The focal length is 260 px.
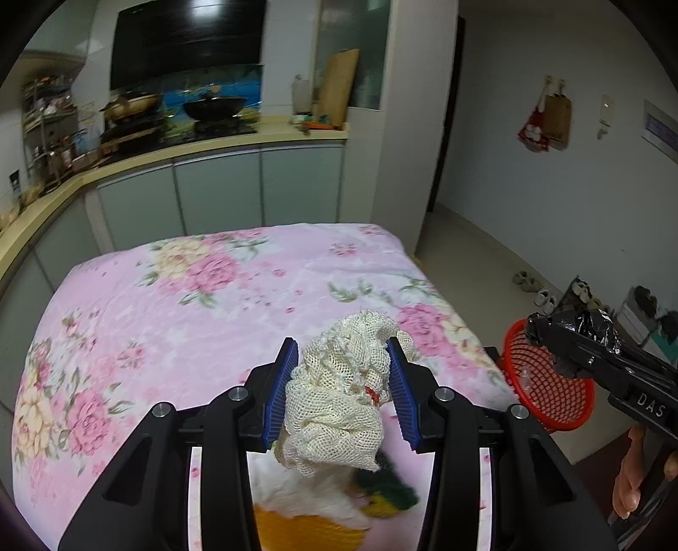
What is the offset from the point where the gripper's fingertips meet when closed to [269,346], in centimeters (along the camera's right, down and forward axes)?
(-7.3, 3.4, 13.7)

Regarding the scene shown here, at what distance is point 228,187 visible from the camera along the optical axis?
3.127 ft

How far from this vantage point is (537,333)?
13.3 centimetres

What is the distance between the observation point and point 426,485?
0.527ft

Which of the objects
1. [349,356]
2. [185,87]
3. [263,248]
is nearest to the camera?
[349,356]

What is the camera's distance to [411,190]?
1.04m

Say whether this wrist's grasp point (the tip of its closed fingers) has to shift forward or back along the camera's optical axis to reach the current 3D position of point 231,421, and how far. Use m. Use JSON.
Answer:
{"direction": "back", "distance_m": 0.068}

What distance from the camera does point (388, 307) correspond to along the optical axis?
324mm

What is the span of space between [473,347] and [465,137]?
2.23 meters

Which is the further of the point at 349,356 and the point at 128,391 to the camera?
the point at 128,391

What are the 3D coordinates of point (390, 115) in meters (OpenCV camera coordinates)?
(0.188, -0.595, 0.790)

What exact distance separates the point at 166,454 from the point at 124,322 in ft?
1.01

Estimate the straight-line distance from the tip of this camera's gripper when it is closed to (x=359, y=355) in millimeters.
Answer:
30

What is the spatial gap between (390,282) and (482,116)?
2.13m

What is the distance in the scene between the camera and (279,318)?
298 mm

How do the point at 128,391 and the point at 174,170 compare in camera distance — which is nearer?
the point at 128,391

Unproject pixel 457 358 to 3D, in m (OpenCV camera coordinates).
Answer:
(0.135, 0.087, 0.266)

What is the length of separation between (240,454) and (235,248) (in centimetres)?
37.6

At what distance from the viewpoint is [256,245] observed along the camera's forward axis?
0.40 m

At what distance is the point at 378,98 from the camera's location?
0.78 metres

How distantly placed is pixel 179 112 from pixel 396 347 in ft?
5.26

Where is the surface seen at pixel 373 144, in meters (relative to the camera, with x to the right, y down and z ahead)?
(0.133, -0.523, 0.893)

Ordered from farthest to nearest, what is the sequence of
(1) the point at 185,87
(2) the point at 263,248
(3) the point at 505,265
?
(3) the point at 505,265, (1) the point at 185,87, (2) the point at 263,248

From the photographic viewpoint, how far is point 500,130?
58.90 inches

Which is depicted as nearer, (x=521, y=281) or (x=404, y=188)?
(x=404, y=188)

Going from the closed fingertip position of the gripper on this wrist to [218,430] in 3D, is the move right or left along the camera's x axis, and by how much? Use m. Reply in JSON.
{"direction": "left", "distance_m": 0.033}

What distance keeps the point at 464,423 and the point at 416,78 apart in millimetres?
1060
